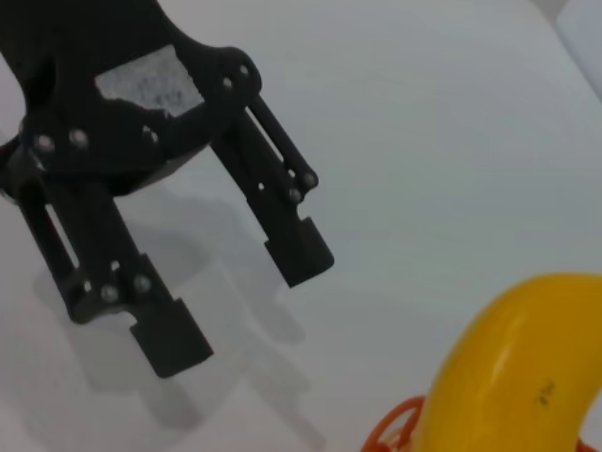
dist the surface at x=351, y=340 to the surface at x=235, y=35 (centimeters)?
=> 21 centimeters
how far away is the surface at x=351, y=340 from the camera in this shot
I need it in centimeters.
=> 34 centimeters
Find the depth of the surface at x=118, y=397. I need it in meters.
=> 0.28 meters
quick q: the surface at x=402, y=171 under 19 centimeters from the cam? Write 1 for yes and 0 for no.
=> 0
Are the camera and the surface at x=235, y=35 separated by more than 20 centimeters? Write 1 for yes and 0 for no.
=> 1
